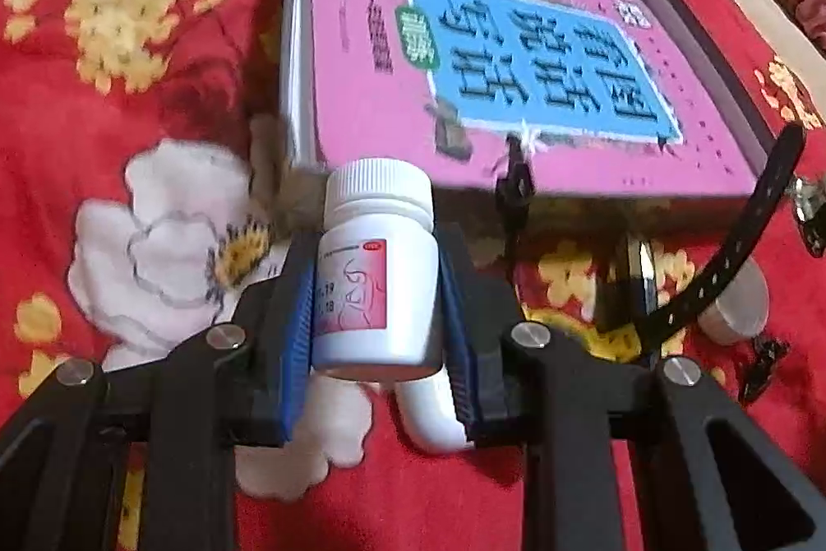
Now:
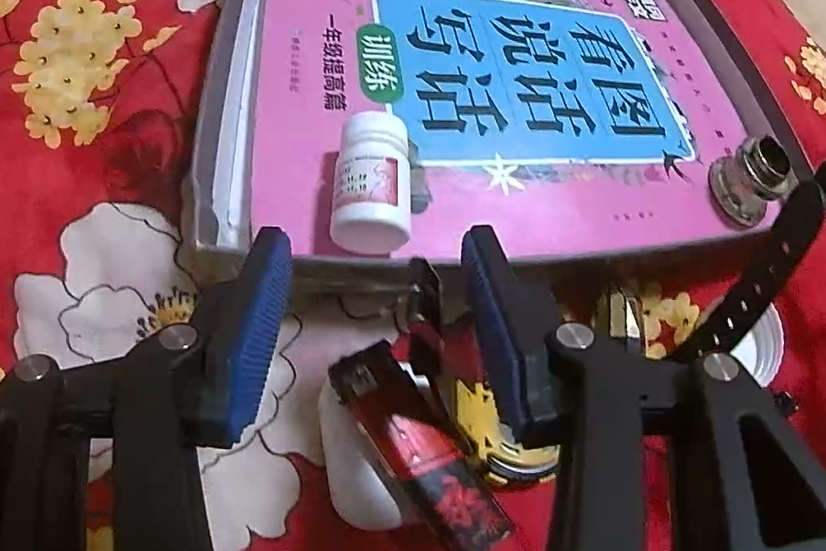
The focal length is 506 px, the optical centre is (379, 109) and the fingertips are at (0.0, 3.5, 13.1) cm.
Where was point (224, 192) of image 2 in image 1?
[296, 132]
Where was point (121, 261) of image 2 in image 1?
[192, 188]
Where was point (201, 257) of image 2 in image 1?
[286, 180]
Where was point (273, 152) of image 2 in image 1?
[334, 101]
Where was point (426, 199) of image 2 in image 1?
[469, 151]
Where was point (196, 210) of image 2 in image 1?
[287, 137]
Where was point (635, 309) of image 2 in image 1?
[649, 255]
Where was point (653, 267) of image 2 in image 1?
[658, 226]
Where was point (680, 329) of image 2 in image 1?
[680, 281]
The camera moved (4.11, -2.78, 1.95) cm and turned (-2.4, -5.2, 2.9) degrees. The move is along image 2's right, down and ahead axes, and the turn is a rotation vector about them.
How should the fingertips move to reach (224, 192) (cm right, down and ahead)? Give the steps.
Match in image 1: (296, 132)
Lens distortion: small
Without the rotation = (296, 132) rotated by (2.4, 5.2, -2.9) degrees = (343, 114)
Shift in x = 343 − 224 = 119 px
Pixels from centre = 343 − 379 = -36 px
Depth = (focal length × move right − pixels from centre × move ahead) ÷ shift = (506 × 4.11 − (-36) × 1.95) ÷ 119 = (2079.66 − (-70.2)) ÷ 119 = 2149.86 ÷ 119 = 18.1 cm
Right of the camera ≈ -5.8 cm
Down from the camera ≈ 3.1 cm
From the fingertips = (right, down, depth) − fingertips = (-5.8, 3.1, 18.1) − (0.0, 3.5, 13.1) = (-5.8, -0.4, 5.0) cm
Between the fingers? no
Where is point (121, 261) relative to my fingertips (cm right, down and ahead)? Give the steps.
Match in image 1: (192, 188)
Lens distortion: too large to triangulate
Depth by eye ≈ 15.3 cm
Right of the camera ≈ -9.0 cm
Down from the camera ≈ 5.2 cm
From the fingertips = (right, down, depth) − fingertips = (-9.0, 5.2, 15.3) − (0.0, 3.5, 13.1) = (-9.0, 1.7, 2.2) cm
Between the fingers? no
